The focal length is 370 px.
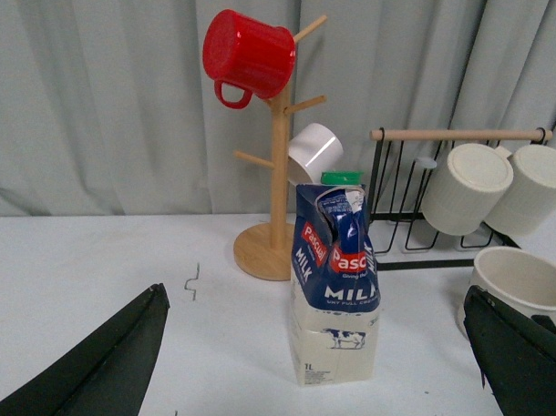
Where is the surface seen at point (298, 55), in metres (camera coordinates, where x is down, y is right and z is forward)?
(-0.188, 0.025, 0.451)

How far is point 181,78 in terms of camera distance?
47.0cm

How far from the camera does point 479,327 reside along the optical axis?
0.09 meters

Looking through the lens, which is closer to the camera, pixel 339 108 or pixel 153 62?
pixel 153 62

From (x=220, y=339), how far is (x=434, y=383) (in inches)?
8.69

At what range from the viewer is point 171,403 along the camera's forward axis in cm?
32.9

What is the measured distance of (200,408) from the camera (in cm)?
32.6

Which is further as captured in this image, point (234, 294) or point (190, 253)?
point (190, 253)

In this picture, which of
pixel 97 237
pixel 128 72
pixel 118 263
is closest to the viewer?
pixel 128 72

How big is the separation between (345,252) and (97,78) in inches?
15.32

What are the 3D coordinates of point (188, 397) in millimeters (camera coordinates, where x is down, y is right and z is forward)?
(176, -84, 334)

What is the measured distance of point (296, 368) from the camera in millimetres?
346

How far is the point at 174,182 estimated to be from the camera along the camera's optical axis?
55.9 cm

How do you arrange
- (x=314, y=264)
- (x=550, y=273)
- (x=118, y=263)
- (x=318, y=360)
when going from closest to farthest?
(x=314, y=264), (x=318, y=360), (x=550, y=273), (x=118, y=263)

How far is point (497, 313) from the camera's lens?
3.42 inches

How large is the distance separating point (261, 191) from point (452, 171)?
28.2 centimetres

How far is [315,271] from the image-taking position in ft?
0.95

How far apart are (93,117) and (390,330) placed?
46.8cm

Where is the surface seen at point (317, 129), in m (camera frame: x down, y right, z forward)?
(-0.101, 0.051, 0.471)

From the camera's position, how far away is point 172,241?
54.3 centimetres

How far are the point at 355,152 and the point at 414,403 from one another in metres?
0.34

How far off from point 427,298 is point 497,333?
399 mm

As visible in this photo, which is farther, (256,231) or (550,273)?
(256,231)
